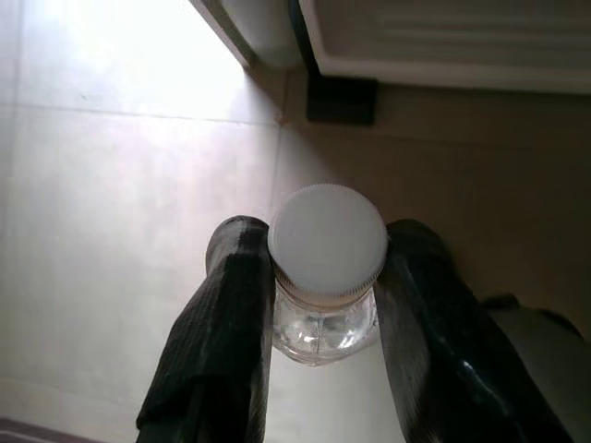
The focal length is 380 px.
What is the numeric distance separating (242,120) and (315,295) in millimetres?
628

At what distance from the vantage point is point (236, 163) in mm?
673

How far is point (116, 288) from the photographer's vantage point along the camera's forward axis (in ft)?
2.409

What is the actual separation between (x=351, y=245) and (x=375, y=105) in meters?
0.575

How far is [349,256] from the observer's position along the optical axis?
84 mm

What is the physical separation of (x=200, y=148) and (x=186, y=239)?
0.172m

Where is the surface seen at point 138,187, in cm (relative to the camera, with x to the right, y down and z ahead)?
(-30.5, -6.5, 71.5)

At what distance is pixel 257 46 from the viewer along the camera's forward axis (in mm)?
569

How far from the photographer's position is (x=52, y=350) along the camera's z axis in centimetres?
79.6

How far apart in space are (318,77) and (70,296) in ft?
2.162

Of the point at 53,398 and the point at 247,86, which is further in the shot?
the point at 53,398

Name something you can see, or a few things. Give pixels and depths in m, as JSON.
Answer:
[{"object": "white-capped bottle", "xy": [325, 269], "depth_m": 0.083}]

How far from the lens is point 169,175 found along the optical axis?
0.701 metres

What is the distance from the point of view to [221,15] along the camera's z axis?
50.2 cm

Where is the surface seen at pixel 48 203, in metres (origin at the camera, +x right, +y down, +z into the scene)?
(-0.515, -0.037, 0.769)

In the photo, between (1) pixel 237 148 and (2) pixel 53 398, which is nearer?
(1) pixel 237 148

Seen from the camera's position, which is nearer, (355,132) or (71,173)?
(355,132)

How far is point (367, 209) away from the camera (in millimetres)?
88
